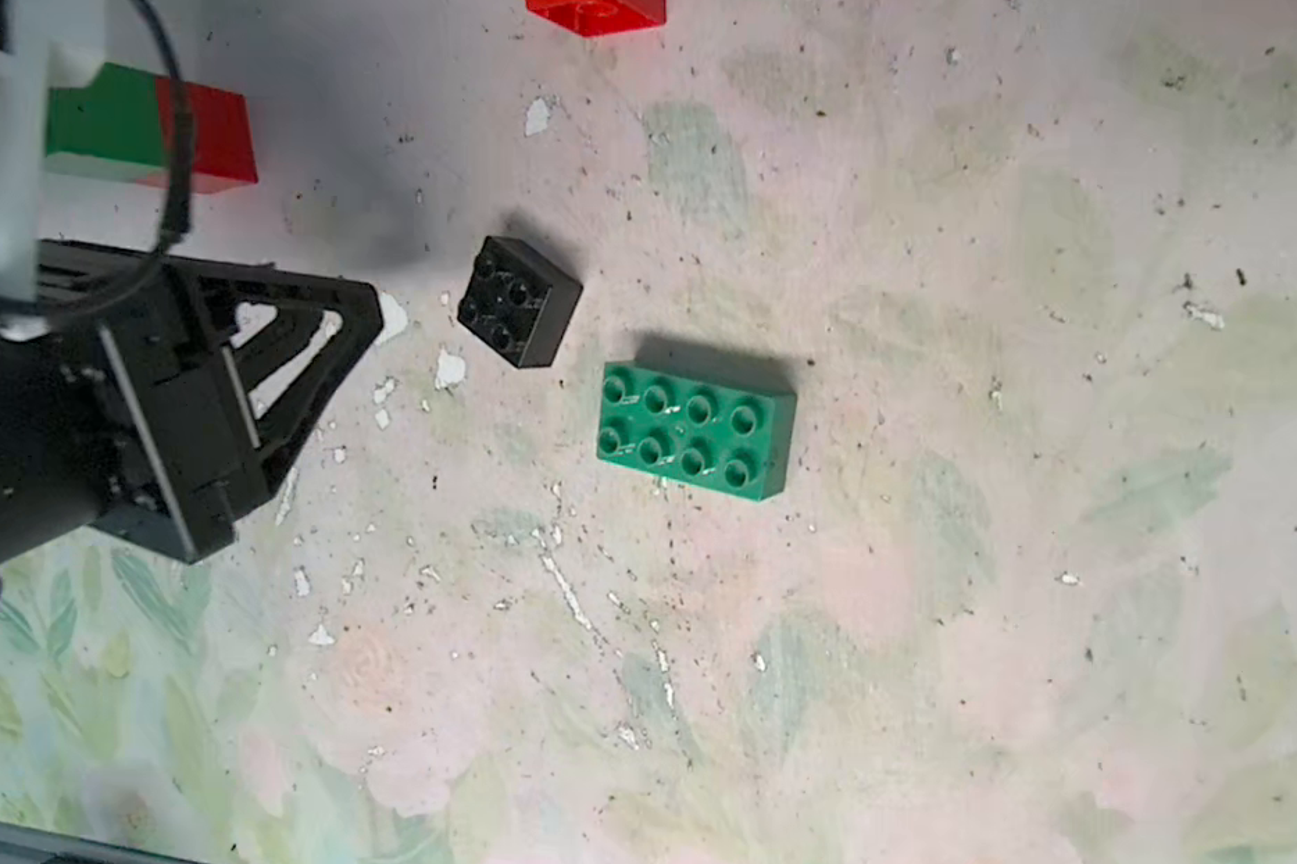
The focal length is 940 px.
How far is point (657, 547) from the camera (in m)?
0.35
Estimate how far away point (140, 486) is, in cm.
27.2
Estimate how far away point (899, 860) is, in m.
0.33
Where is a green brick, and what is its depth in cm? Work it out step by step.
Position in the image: (675, 427)
Edges: (683, 481), (702, 382)
Apparent size = √((702 - 683)² + (481 - 382)²) = 101 px
Actual size ≈ 3.1 cm
Depth = focal length × actual size / apparent size = 940 × 3.1 / 101 = 28.9 cm
